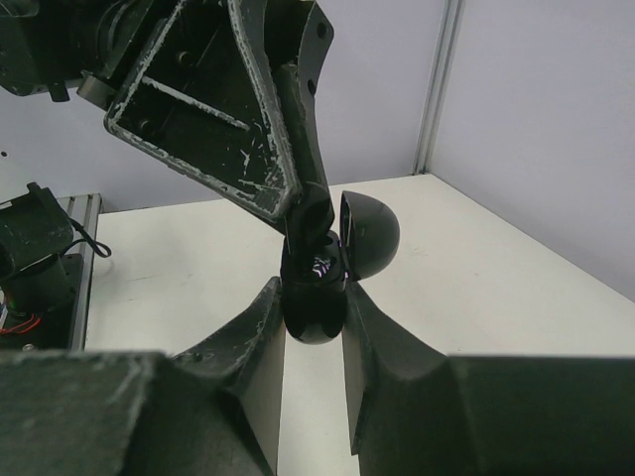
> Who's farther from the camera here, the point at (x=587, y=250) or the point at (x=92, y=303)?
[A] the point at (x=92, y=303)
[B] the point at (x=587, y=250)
[B] the point at (x=587, y=250)
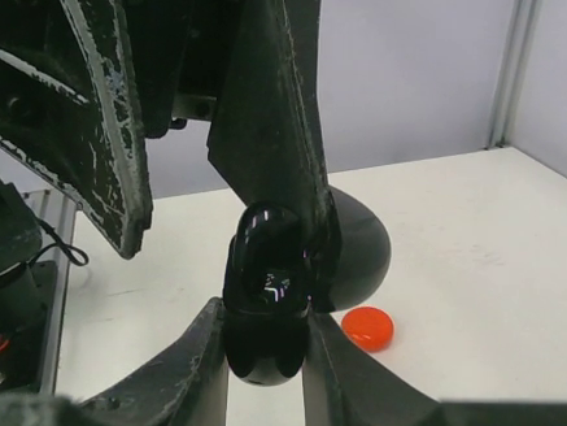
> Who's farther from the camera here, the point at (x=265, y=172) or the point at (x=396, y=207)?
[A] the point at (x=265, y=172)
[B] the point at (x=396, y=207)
[B] the point at (x=396, y=207)
